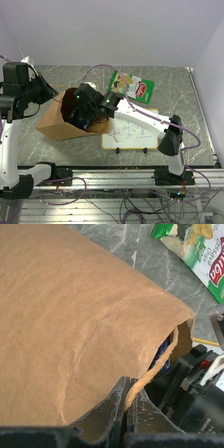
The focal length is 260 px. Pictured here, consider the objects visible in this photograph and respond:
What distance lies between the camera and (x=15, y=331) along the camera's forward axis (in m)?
0.234

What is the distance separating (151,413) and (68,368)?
0.389 feet

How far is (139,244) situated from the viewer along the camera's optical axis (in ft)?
1.847

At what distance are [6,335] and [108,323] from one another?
104 millimetres

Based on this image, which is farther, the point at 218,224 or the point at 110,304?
the point at 218,224

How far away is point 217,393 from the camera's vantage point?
226 mm

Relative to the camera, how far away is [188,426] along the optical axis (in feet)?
0.738

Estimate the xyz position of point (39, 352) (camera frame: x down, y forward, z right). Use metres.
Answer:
(0.014, 0.215, -0.057)

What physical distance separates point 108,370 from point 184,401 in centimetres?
8.6

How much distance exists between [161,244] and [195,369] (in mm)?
435

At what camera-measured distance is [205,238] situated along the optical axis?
24.18 inches

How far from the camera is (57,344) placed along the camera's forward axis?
207 mm

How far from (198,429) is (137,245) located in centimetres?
44.0

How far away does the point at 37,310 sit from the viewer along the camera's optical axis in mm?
227

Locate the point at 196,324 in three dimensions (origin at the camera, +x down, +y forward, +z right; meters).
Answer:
(-0.029, 0.636, 0.214)

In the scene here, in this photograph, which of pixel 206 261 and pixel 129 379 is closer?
pixel 129 379

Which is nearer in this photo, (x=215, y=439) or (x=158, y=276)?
(x=215, y=439)

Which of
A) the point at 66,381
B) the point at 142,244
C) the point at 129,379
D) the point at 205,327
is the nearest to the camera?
the point at 129,379

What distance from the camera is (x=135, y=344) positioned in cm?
17.3

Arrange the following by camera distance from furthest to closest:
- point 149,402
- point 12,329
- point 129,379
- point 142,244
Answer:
1. point 142,244
2. point 12,329
3. point 129,379
4. point 149,402

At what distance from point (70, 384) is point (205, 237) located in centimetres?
56.3

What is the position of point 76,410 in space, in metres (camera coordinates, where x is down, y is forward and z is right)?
(0.054, 0.190, -0.026)

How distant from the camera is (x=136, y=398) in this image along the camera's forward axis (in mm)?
106
